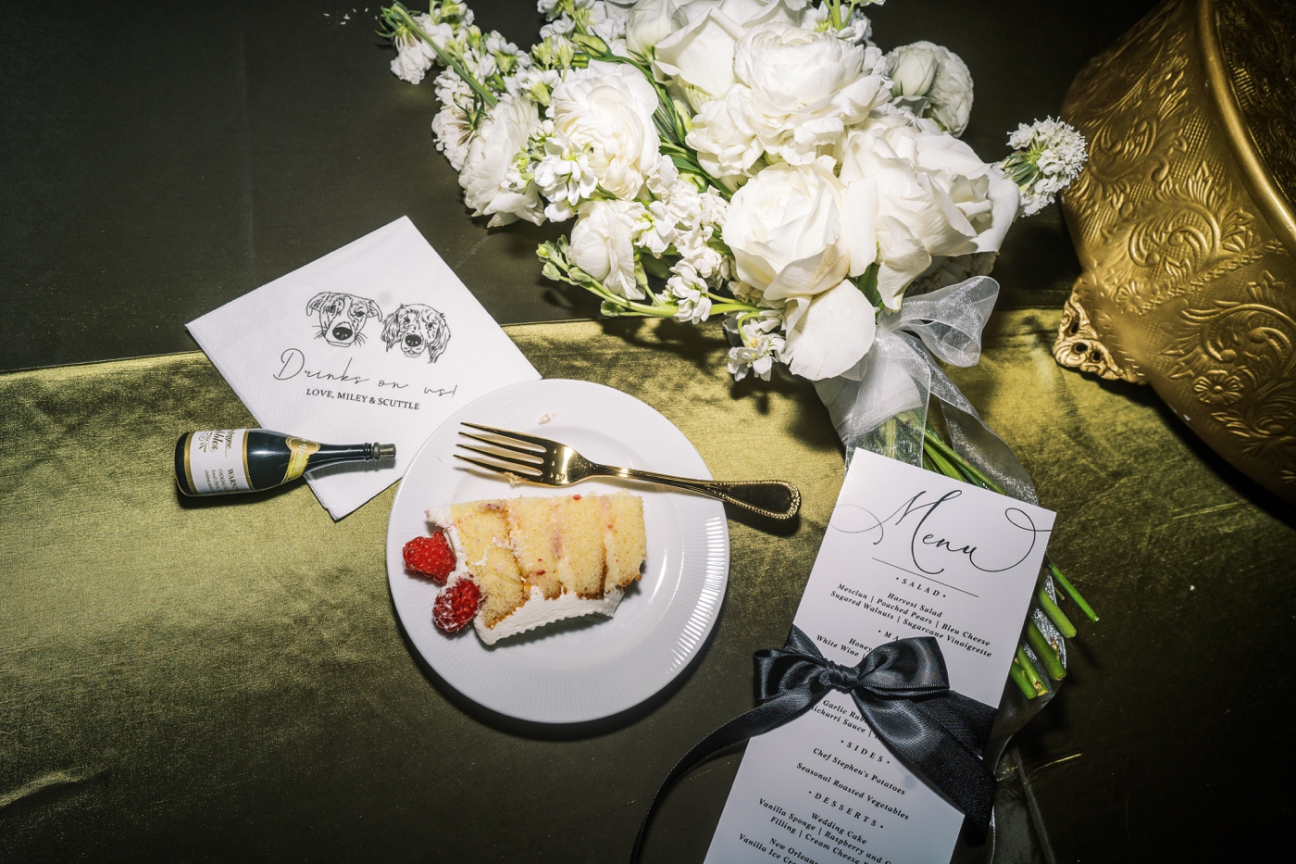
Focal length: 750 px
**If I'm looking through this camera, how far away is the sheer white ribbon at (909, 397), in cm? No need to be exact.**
38 cm

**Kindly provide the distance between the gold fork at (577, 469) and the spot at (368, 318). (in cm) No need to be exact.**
15 cm

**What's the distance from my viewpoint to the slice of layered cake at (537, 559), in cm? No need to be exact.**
37 cm

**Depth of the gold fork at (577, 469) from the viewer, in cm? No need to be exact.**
39 cm

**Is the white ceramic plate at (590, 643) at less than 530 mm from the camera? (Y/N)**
Y

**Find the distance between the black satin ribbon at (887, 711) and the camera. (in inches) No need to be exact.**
15 in

